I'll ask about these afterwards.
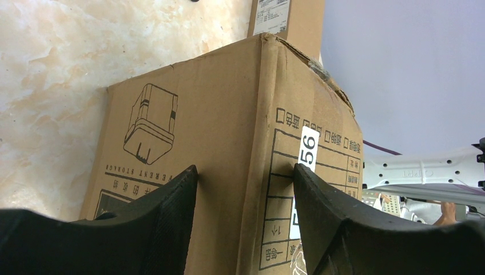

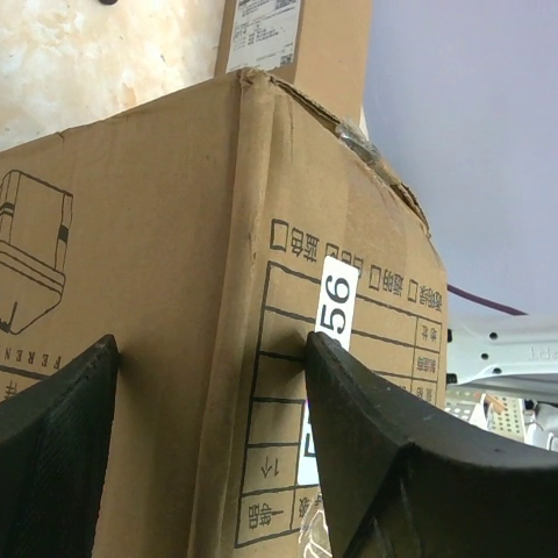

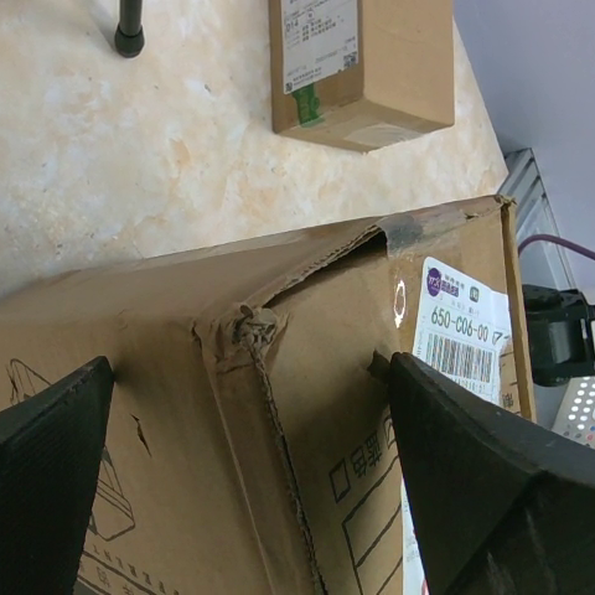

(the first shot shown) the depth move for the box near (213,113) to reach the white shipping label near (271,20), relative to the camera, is farther
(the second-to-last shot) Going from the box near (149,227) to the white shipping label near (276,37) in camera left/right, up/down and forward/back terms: 3 in right, 8 in up and 11 in forward.
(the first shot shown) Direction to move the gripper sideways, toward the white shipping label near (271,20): right.
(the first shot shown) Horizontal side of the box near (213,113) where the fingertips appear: right
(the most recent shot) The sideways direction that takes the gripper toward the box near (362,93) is right.
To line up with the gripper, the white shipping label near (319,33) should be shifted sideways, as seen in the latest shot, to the left.
